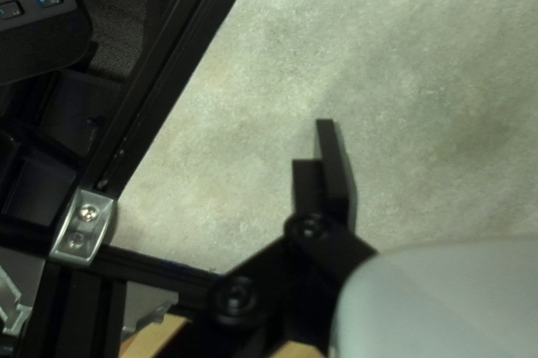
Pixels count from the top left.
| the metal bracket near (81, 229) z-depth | 9in |
